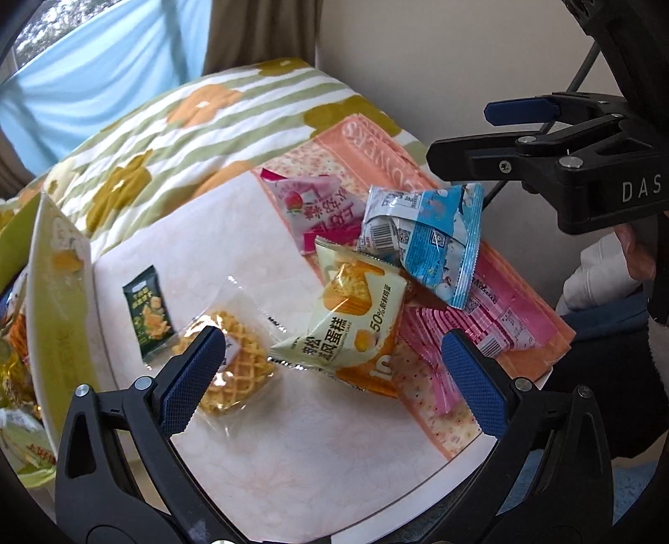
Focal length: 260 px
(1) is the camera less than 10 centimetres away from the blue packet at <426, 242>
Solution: No.
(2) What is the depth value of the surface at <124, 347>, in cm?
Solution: Around 19.5 centimetres.
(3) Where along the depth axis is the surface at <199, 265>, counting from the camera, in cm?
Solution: Around 25.1 centimetres.
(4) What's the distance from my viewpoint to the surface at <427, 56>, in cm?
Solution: Around 58.0 centimetres.
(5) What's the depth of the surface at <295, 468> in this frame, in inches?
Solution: Around 6.5 inches.
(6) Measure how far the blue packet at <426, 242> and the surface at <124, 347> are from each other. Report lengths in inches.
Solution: Around 12.4 inches.
